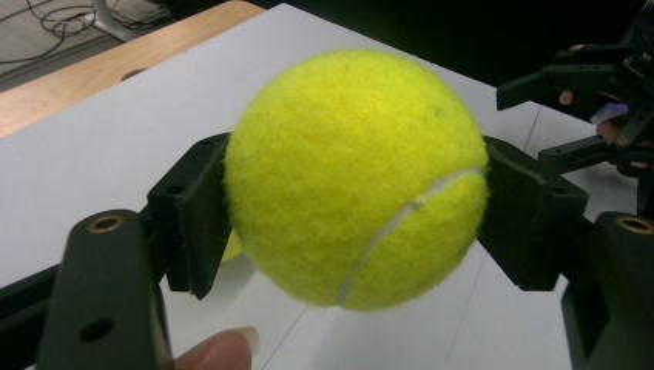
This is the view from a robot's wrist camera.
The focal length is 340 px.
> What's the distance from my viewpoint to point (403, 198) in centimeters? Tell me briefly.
I'd estimate 5.5 cm.
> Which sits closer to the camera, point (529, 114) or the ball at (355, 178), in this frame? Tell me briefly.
That would be the ball at (355, 178).
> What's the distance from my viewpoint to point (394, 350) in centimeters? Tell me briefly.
That's 21.0 cm.
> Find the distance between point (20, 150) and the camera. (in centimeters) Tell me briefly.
I'd say 28.2 cm.
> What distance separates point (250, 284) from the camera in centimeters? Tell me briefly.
It's about 22.7 cm away.
